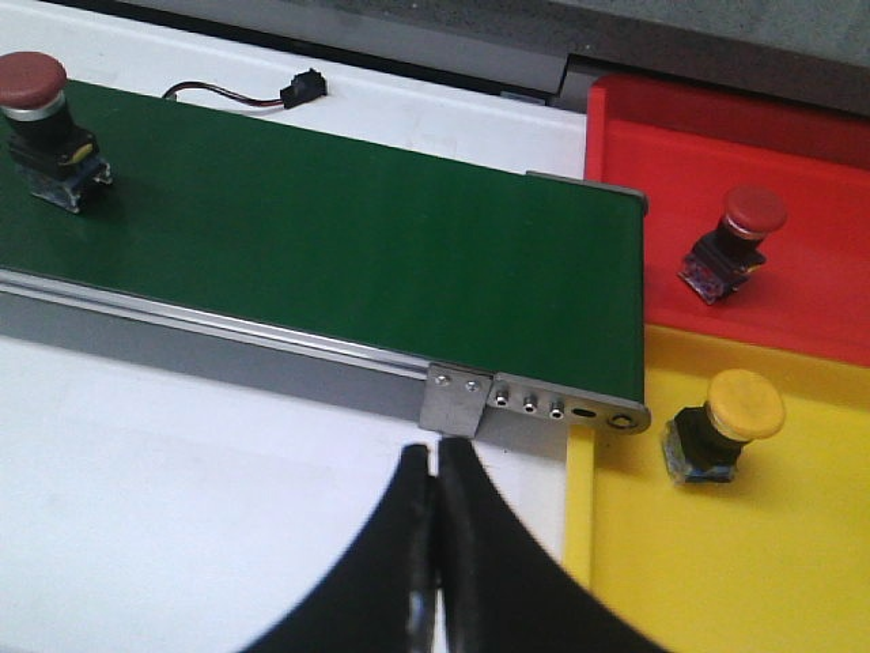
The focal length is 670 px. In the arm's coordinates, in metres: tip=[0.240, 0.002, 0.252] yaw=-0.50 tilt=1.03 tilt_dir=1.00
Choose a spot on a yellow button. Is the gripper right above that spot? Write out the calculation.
Yellow button: at (748, 411)
Spot straight below the gripper: below the picture
Error right in the picture ≈ 0.167 m
Error up in the picture ≈ 0.115 m
Picture right, in the arm's axes = (cos(yaw), sin(yaw)) = (cos(-0.50), sin(-0.50)) = (0.878, -0.479)
Picture up, in the arm's axes = (-sin(yaw), cos(yaw)) = (0.479, 0.878)
Move = error right × picture right + error up × picture up = 0.167 × (0.878, -0.479) + 0.115 × (0.479, 0.878) = (0.202, 0.021) m
Target = tip + move = (0.240, 0.002) + (0.202, 0.021) = (0.442, 0.023) m
Distance to move = √(0.202² + 0.021²) = 0.203 m
Lined up (within 0.02 m)? 0.203 ≥ 0.02, so no
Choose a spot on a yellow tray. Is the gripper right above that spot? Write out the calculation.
Yellow tray: at (753, 563)
Spot straight below the gripper: below the picture
Error right in the picture ≈ 0.189 m
Error up in the picture ≈ 0.067 m
Picture right, in the arm's axes = (cos(yaw), sin(yaw)) = (cos(-0.50), sin(-0.50)) = (0.878, -0.479)
Picture up, in the arm's axes = (-sin(yaw), cos(yaw)) = (0.479, 0.878)
Move = error right × picture right + error up × picture up = 0.189 × (0.878, -0.479) + 0.067 × (0.479, 0.878) = (0.198, -0.032) m
Target = tip + move = (0.240, 0.002) + (0.198, -0.032) = (0.438, -0.030) m
Distance to move = √(0.198² + (-0.032)²) = 0.201 m
Lined up (within 0.02 m)? 0.201 ≥ 0.02, so no
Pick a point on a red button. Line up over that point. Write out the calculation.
Red button: at (31, 75)
Spot straight below the gripper: below the picture
Error right in the picture ≈ -0.182 m
Error up in the picture ≈ 0.237 m
Picture right, in the arm's axes = (cos(yaw), sin(yaw)) = (cos(-0.50), sin(-0.50)) = (0.878, -0.479)
Picture up, in the arm's axes = (-sin(yaw), cos(yaw)) = (0.479, 0.878)
Move = error right × picture right + error up × picture up = -0.182 × (0.878, -0.479) + 0.237 × (0.479, 0.878) = (-0.046, 0.295) m
Target = tip + move = (0.240, 0.002) + (-0.046, 0.295) = (0.194, 0.297) m
Distance to move = √((-0.046)² + 0.295²) = 0.299 m
Lined up before the move (within 0.02 m)? 0.299 ≥ 0.02, so no
